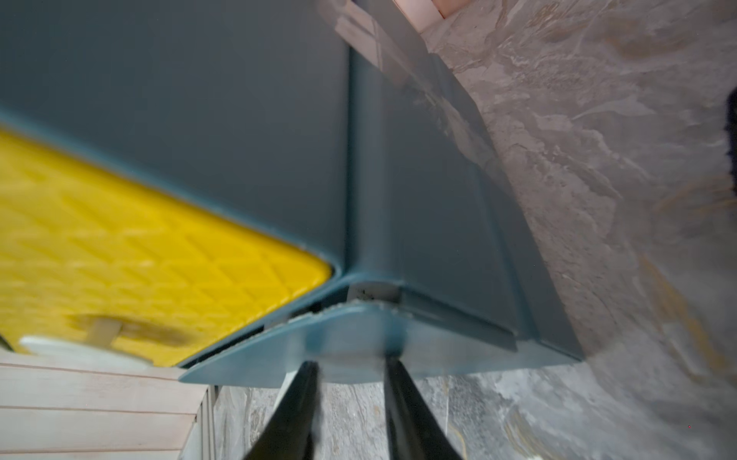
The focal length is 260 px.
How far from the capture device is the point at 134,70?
4.2 centimetres

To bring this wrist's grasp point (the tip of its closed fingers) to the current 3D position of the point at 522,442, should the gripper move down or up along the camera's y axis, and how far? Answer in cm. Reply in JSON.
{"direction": "down", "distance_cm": 5.7}

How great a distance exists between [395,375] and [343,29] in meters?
0.11

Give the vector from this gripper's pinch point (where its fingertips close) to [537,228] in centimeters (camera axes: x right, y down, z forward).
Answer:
(12.0, -5.0, 7.4)

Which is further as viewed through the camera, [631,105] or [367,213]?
[631,105]

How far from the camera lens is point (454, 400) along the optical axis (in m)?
0.17

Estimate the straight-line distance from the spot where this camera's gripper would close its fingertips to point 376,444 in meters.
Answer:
0.16

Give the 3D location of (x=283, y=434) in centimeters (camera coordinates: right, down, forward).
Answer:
(-1.7, 4.6, 6.2)

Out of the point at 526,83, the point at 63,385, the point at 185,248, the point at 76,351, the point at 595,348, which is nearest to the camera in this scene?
the point at 185,248

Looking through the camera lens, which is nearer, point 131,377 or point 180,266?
point 180,266

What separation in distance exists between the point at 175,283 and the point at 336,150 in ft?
0.16

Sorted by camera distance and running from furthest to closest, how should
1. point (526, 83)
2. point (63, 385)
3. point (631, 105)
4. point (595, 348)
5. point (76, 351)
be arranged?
point (63, 385) > point (526, 83) > point (631, 105) > point (595, 348) > point (76, 351)

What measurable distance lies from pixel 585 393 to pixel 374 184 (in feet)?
0.49

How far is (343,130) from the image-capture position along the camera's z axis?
0.234ft

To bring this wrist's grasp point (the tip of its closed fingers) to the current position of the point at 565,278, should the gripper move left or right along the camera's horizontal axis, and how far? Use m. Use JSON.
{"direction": "right", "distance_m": 0.121}

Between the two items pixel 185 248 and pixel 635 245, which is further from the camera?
pixel 635 245

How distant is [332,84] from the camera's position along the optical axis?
0.08 m

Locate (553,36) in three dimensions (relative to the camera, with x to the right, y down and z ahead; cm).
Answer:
(16.4, -14.6, 21.1)

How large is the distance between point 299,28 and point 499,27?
285 millimetres

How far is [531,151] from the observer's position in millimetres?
191

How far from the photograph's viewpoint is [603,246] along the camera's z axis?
140 mm

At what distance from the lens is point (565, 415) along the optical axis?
128 millimetres

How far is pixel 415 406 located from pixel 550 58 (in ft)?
0.85

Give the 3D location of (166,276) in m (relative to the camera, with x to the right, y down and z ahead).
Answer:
(-0.042, 0.011, 0.058)

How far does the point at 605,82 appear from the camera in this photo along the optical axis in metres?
0.17

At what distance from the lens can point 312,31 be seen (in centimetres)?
8.2

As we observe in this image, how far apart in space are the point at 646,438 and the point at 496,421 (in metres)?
0.06
